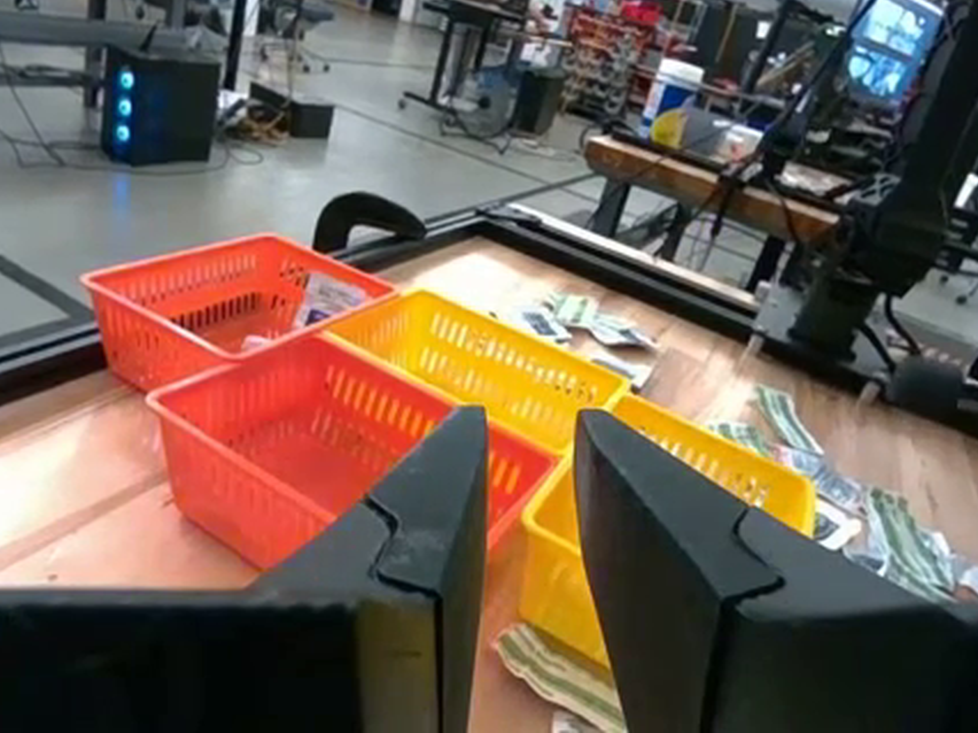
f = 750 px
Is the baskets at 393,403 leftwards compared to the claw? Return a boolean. True
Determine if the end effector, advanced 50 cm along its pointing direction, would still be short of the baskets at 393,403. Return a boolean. False
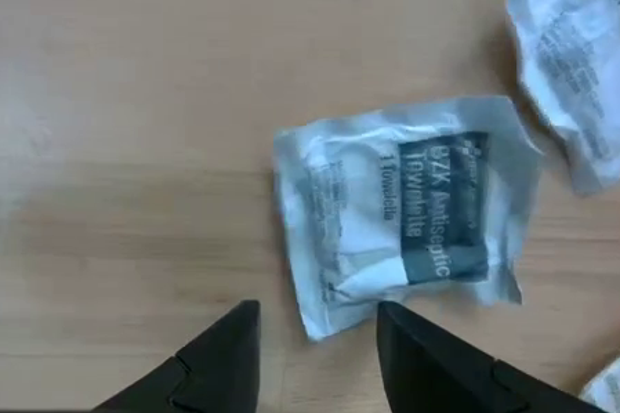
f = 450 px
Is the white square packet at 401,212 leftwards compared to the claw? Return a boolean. False
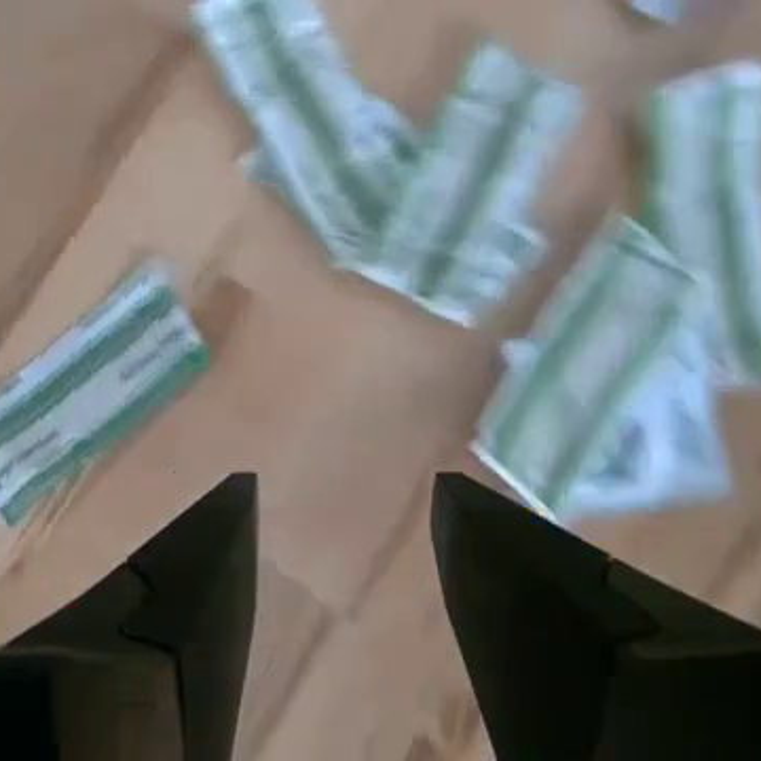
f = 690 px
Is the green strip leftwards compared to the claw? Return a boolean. True
